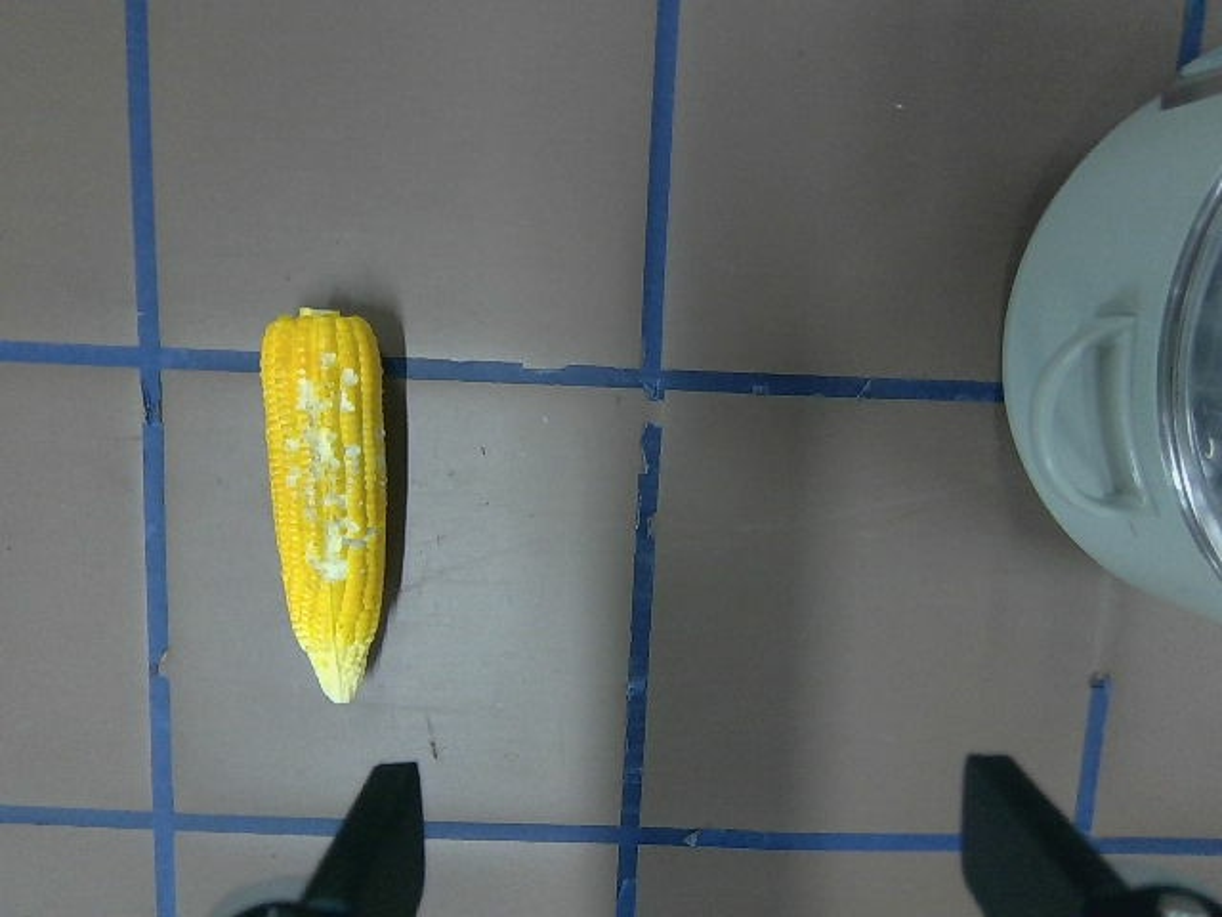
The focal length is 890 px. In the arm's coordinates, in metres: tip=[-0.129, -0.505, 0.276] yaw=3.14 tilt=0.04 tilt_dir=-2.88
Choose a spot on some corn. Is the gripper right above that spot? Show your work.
Corn: pixel (319, 367)
Spot straight below the gripper: (626, 520)
Gap right in the image ~ -0.130 m
Gap up in the image ~ 0.078 m
Image right, in the arm's axes = (cos(yaw), sin(yaw)) = (cos(3.14), sin(3.14)) = (-1.000, 0.002)
Image up, in the arm's axes = (-sin(yaw), cos(yaw)) = (-0.002, -1.000)
Move = gap right * image right + gap up * image up = -0.130 * (-1.000, 0.002) + 0.078 * (-0.002, -1.000) = (0.130, -0.078) m
Goal = tip + move = (-0.129, -0.505) + (0.130, -0.078) = (0.001, -0.583) m
Distance to move = sqrt(0.130**2 + (-0.078)**2) = 0.152 m
Lined up (within 0.02 m)? 0.152 >= 0.02, so no
